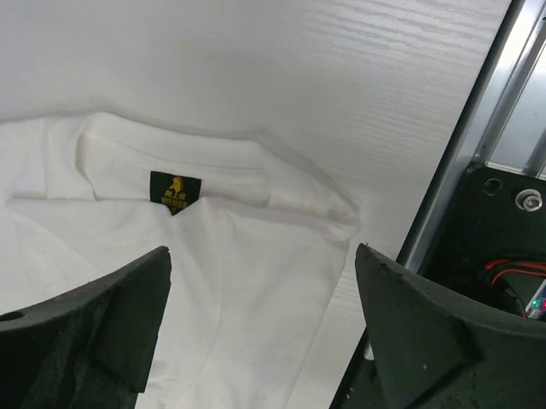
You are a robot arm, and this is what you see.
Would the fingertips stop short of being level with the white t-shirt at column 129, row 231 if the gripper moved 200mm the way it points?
no
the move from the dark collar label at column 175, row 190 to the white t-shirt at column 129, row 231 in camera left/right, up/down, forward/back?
left 44mm; down 32mm; forward 22mm
